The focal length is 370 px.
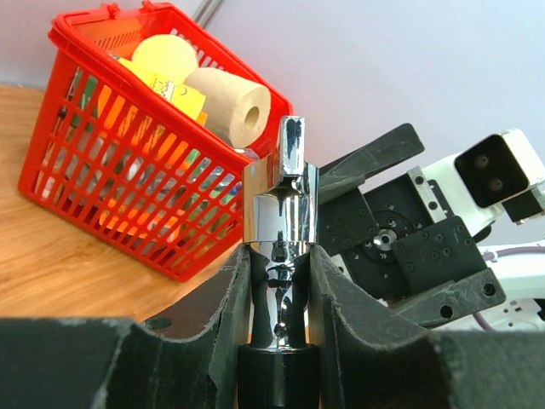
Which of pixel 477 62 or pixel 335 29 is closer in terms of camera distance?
pixel 477 62

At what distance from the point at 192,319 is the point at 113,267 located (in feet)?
1.53

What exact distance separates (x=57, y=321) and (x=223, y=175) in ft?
1.30

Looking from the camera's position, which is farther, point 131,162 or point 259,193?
point 131,162

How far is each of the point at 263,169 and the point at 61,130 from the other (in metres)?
0.38

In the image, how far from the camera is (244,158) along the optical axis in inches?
16.15

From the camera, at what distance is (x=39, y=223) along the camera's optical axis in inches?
18.54

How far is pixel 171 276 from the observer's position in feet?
1.77

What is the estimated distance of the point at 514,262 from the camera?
0.40m

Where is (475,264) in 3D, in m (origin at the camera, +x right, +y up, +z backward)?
(0.129, -0.038, -0.228)

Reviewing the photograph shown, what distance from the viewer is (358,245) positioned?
25.8cm

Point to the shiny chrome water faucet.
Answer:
(281, 213)

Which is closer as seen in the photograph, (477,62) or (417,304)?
(417,304)

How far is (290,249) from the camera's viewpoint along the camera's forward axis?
0.12m

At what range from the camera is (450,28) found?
0.69 metres

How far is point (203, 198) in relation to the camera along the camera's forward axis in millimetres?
454

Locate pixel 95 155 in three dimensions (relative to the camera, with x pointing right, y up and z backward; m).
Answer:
(-0.207, 0.057, -0.435)

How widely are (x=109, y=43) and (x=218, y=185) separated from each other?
0.832 ft
